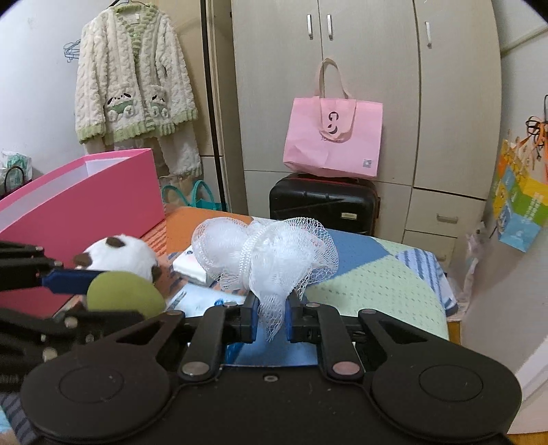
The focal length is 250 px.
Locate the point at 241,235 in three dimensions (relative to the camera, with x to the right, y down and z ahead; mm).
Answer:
(-17, -1, 147)

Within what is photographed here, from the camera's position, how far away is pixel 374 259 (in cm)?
26.1

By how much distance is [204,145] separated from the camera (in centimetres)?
121.4

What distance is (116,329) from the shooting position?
110mm

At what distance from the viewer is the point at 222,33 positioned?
92.9cm

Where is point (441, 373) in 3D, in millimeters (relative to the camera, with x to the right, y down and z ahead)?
(42, 33, 45)

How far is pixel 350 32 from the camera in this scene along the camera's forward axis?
637 millimetres

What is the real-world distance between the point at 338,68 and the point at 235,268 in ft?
2.895

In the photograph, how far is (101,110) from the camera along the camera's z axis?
0.718 meters

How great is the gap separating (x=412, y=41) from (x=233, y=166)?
1.020m

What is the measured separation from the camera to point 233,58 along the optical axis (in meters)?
1.039

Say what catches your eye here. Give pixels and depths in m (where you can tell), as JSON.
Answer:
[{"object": "patchwork quilt", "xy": [377, 284], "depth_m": 0.228}, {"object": "white mesh bath pouf", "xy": [263, 254]}]

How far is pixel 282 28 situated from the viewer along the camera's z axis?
27.86 inches

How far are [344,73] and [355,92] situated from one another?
8.1 cm

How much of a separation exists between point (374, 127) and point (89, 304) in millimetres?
819

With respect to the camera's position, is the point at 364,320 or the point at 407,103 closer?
the point at 364,320

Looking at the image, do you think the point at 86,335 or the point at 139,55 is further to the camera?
the point at 139,55

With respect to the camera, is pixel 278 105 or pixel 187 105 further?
pixel 187 105
